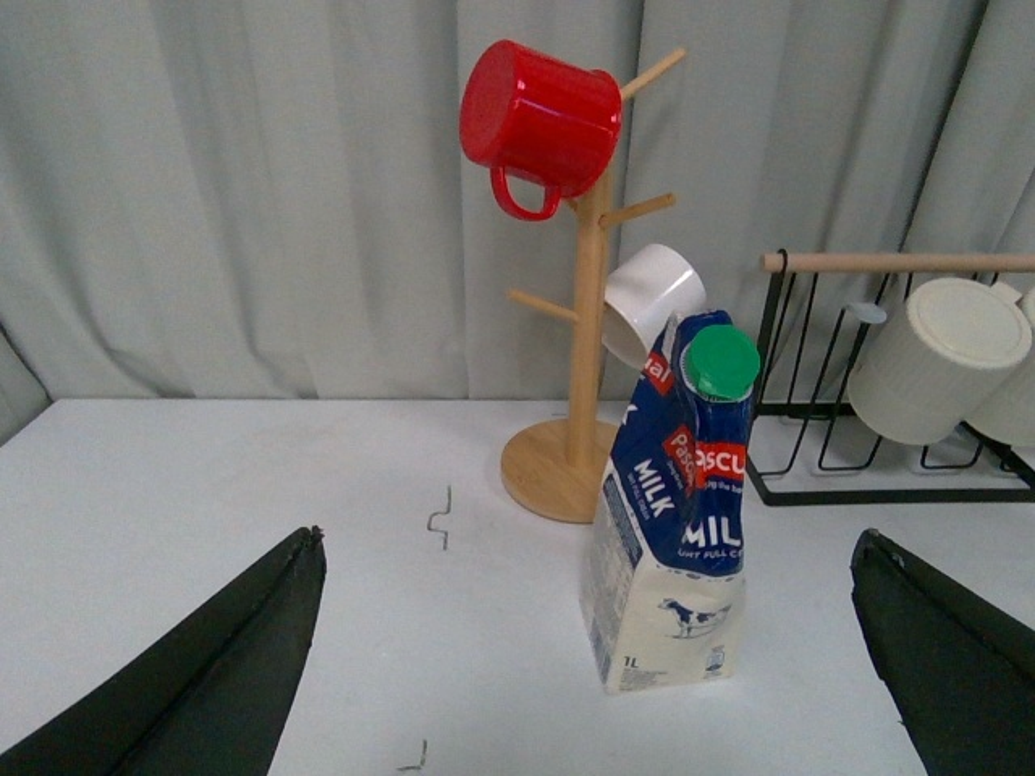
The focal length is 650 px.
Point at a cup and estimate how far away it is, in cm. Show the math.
Position in the image: (540, 117)
Opposite edges: (508, 213), (559, 61)
Apparent span = √((559 − 508)² + (213 − 61)²) = 160 px
Real span ≈ 8.1 cm
Distance from the camera = focal length × real span ÷ apparent span = 650 × 8.1 ÷ 160 = 32.9 cm
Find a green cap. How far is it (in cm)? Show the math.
Position in the image: (720, 359)
Opposite edges: (690, 344), (753, 380)
Apparent span = √((753 − 690)² + (380 − 344)²) = 73 px
Real span ≈ 2.9 cm
Distance from the camera = focal length × real span ÷ apparent span = 650 × 2.9 ÷ 73 = 25.8 cm
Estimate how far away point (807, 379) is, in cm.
57.8
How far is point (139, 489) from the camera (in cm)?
50.3
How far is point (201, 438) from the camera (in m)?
0.562
